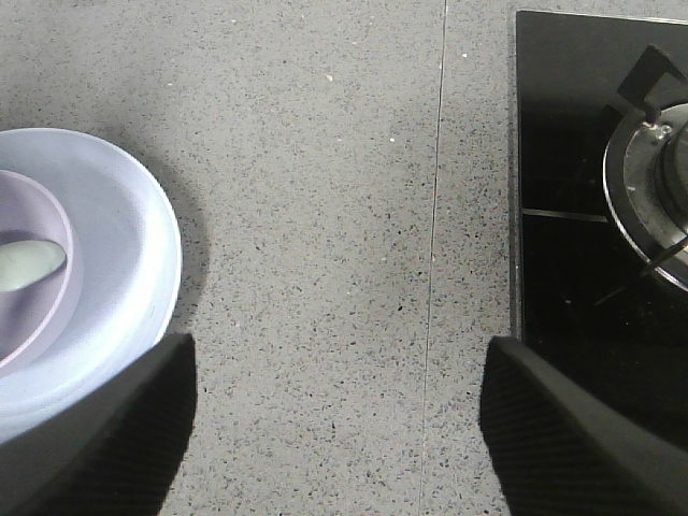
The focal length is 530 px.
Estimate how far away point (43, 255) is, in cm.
34.4
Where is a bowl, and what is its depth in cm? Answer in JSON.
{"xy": [37, 312], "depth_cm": 34.3}
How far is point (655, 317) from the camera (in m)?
0.35
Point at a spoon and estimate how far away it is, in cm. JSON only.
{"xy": [27, 260], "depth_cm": 33.6}
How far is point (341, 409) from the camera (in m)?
0.33
